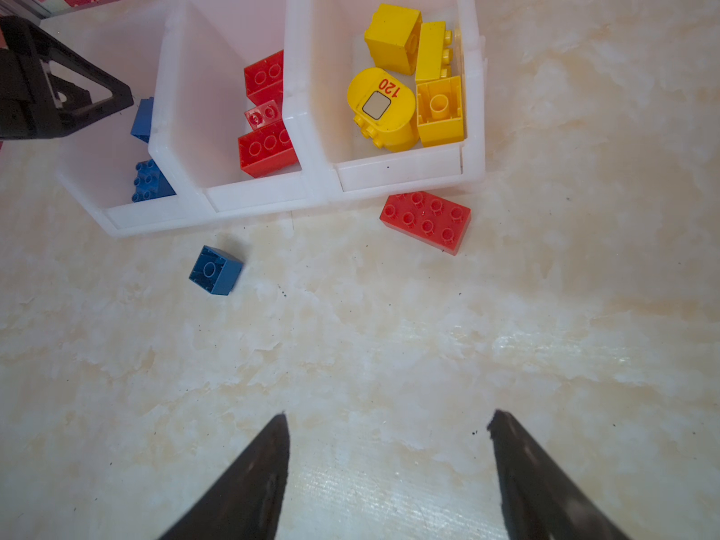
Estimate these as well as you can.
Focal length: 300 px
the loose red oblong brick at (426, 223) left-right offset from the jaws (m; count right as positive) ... 0.028
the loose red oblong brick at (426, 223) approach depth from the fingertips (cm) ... 15.3
